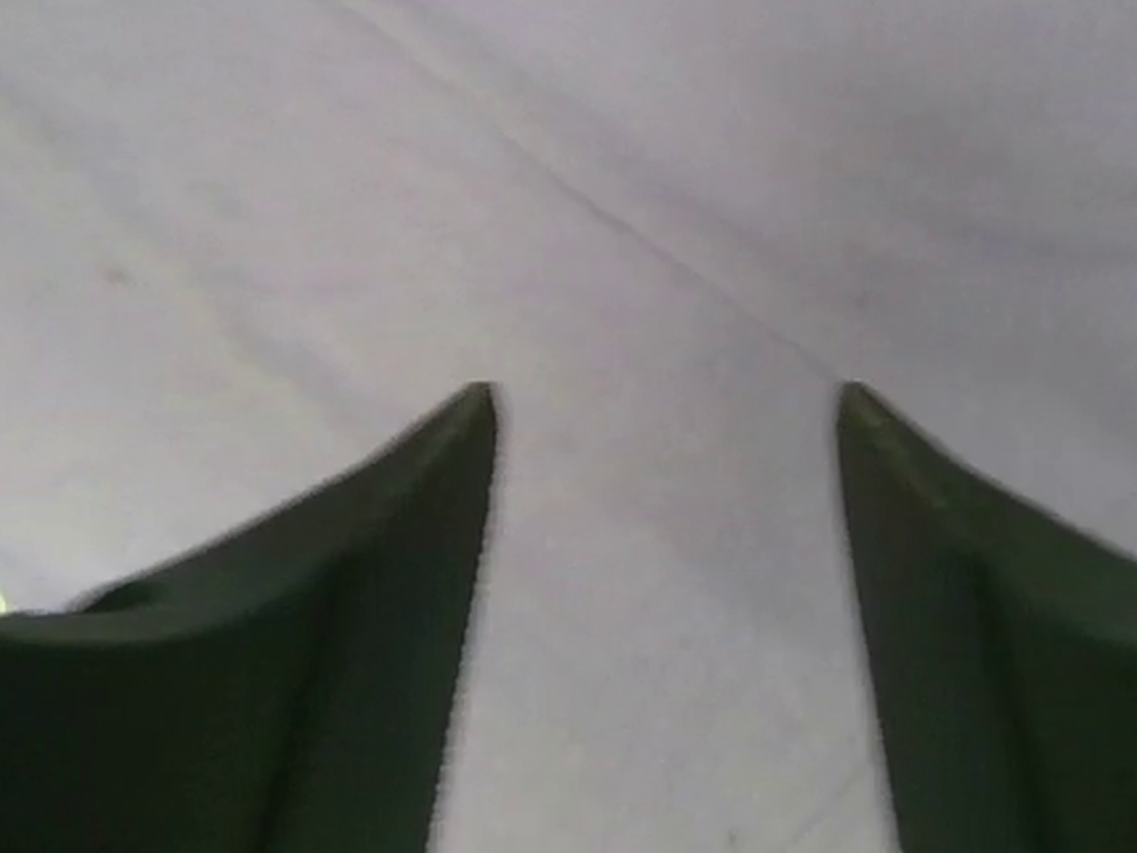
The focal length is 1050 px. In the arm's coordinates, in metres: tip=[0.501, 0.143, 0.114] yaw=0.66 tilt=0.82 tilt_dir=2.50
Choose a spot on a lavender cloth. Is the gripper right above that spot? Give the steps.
Lavender cloth: at (528, 9)
Spot straight below the gripper: (792, 316)
Offset right in the picture ≈ -0.067 m
Offset up in the picture ≈ 0.075 m
Picture right, in the arm's axes = (cos(yaw), sin(yaw)) = (cos(0.66), sin(0.66)) = (0.790, 0.613)
Picture up, in the arm's axes = (-sin(yaw), cos(yaw)) = (-0.613, 0.790)
Move = offset right × picture right + offset up × picture up = -0.067 × (0.790, 0.613) + 0.075 × (-0.613, 0.790) = (-0.099, 0.018) m
Target = tip + move = (0.501, 0.143) + (-0.099, 0.018) = (0.402, 0.161) m
Distance to move = √((-0.099)² + 0.018²) = 0.101 m
Lined up (within 0.02 m)? 0.101 ≥ 0.02, so no
